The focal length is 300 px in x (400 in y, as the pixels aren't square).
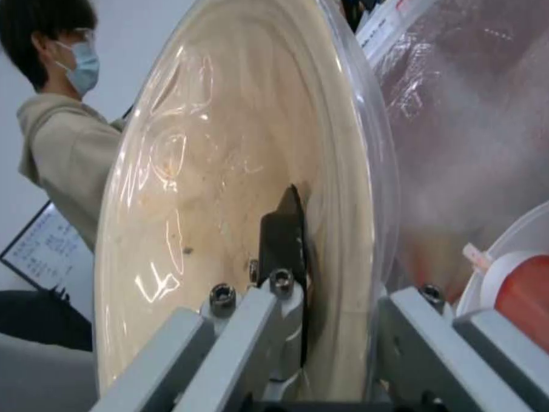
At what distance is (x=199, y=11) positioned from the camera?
0.587 ft

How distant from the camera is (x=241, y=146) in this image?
0.184 metres

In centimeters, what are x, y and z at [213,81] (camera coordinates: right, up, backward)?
(-3.8, 5.9, -18.6)

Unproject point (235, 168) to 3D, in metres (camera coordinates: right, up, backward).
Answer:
(-0.025, 0.018, -0.188)

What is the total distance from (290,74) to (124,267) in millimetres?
137

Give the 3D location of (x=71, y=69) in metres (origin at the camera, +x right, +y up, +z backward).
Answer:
(-0.560, 0.284, -0.819)

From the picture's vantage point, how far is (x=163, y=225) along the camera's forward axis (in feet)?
0.644

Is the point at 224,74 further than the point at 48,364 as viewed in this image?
No

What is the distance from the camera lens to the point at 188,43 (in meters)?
0.187

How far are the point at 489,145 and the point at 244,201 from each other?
297 mm

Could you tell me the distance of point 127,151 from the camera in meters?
0.201

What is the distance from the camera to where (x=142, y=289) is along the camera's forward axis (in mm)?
185

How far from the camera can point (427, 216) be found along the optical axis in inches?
14.09

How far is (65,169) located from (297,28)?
867 millimetres

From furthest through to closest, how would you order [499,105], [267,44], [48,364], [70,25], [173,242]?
[48,364] > [70,25] > [499,105] > [173,242] > [267,44]

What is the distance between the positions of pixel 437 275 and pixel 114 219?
36.0 centimetres

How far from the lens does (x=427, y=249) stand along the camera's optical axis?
0.365m

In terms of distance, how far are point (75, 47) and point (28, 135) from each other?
217 mm

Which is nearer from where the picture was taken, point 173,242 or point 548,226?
point 173,242

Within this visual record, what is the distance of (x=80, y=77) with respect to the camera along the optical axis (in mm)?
838

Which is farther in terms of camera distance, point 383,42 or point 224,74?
point 383,42

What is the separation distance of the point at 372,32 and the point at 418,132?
100 mm

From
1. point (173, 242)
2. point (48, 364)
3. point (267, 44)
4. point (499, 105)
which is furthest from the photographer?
point (48, 364)
